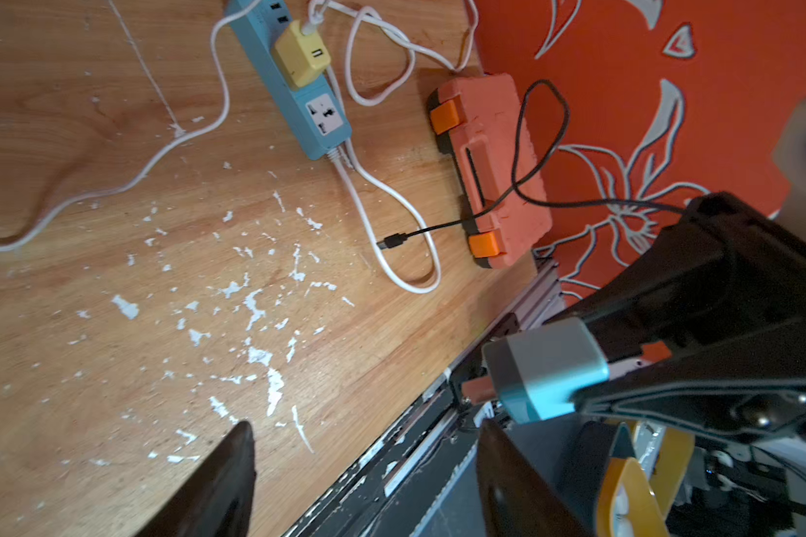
Compared with the jaws, the blue-grey charger seen at column 543, row 372 is off to the right.
Counting only the direction the gripper points, the blue-grey charger seen at column 543, row 372 is ahead of the jaw tips by 4.2 centimeters.
